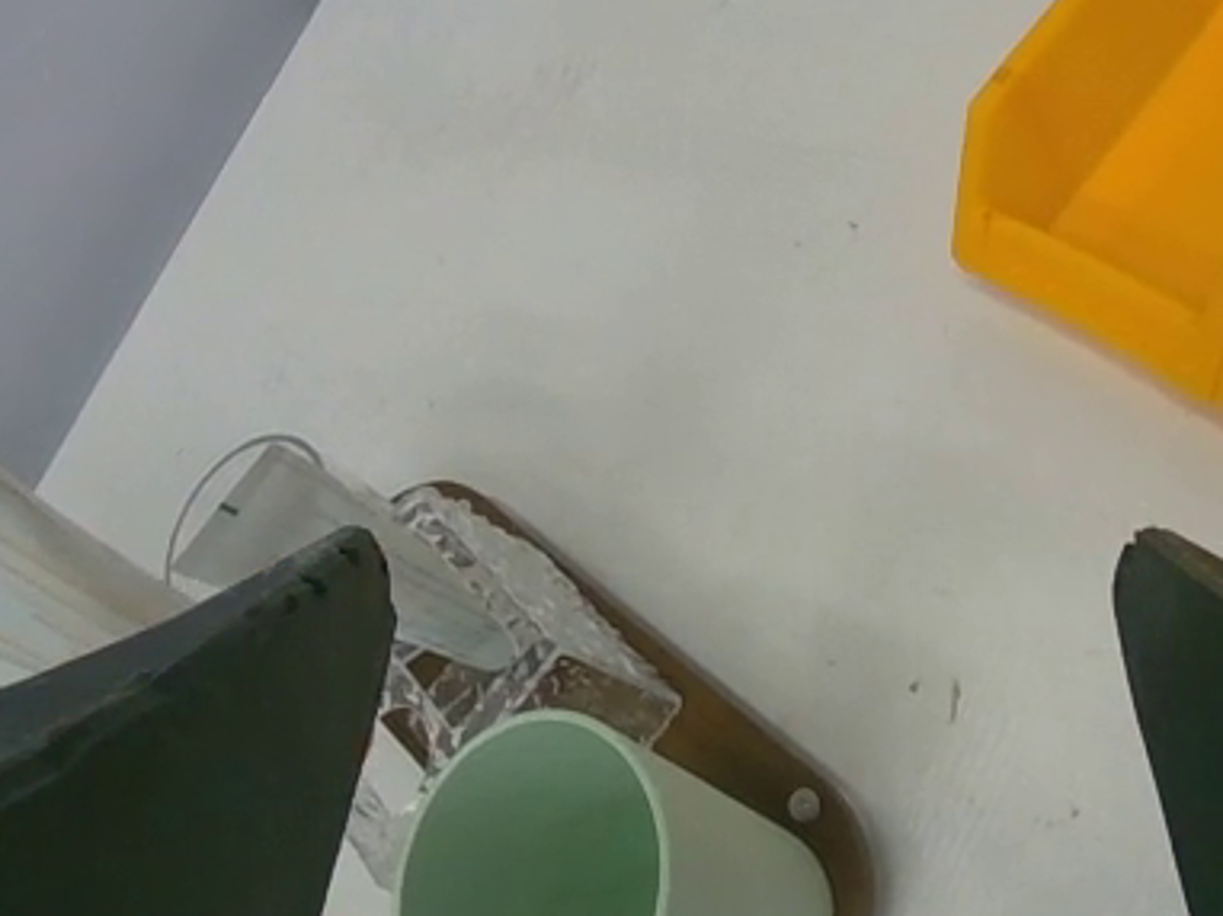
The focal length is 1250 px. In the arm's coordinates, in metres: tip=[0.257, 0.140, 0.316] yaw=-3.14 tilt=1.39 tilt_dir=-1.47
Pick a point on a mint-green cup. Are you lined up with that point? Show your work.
Mint-green cup: pixel (593, 904)
Going straight down, the gripper lands at: (1194, 867)
Gap right in the image ≈ -0.172 m
Gap up in the image ≈ -0.010 m
Image right, in the arm's axes = (cos(yaw), sin(yaw)) = (cos(-3.14), sin(-3.14)) = (-1.000, -0.002)
Image up, in the arm's axes = (-sin(yaw), cos(yaw)) = (0.002, -1.000)
Move = gap right × image right + gap up × image up = -0.172 × (-1.000, -0.002) + (-0.010) × (0.002, -1.000) = (0.172, 0.010) m
Target = tip + move = (0.257, 0.140) + (0.172, 0.010) = (0.429, 0.150) m
Length of the move = √(0.172² + 0.010²) = 0.172 m
Lined up (within 0.02 m)? 0.172 ≥ 0.02, so no
